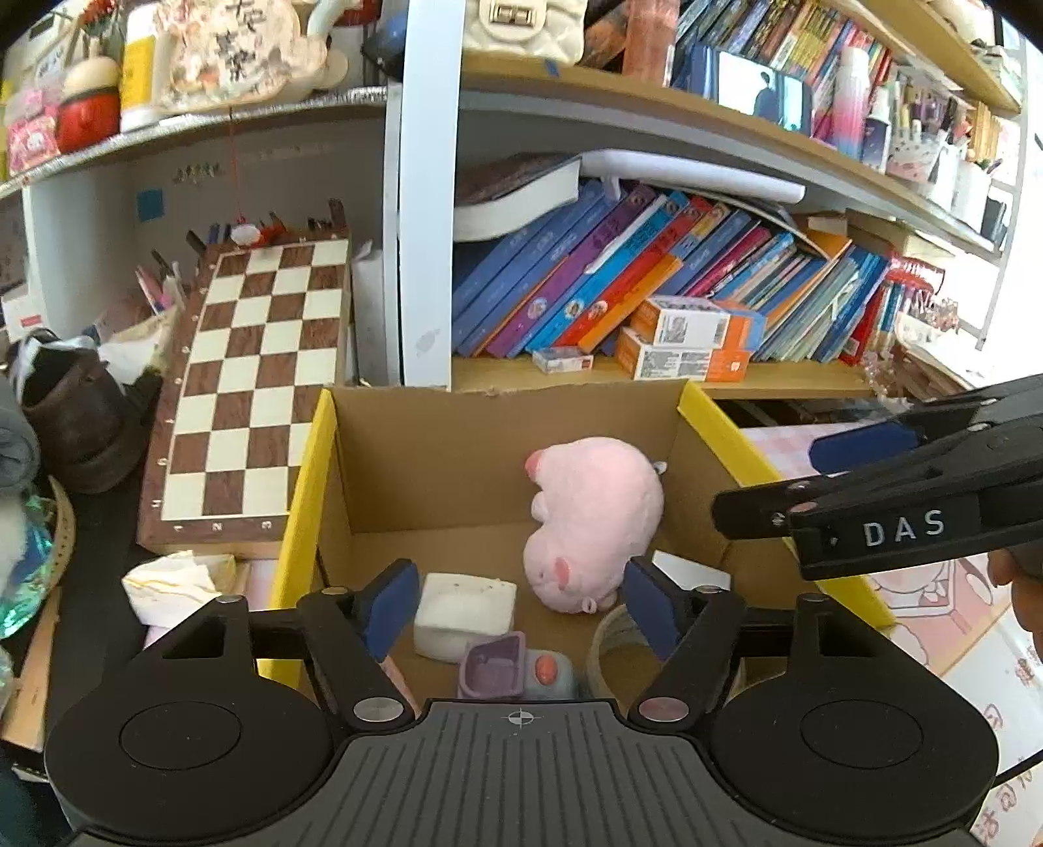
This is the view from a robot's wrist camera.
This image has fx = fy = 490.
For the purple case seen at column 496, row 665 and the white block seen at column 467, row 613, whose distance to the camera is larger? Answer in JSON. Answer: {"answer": "white block"}
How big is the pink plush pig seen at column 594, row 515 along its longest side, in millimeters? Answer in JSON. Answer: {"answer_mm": 105}
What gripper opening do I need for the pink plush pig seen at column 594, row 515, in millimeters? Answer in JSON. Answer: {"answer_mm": 71}
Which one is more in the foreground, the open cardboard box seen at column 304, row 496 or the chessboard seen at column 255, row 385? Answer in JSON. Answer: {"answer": "open cardboard box"}
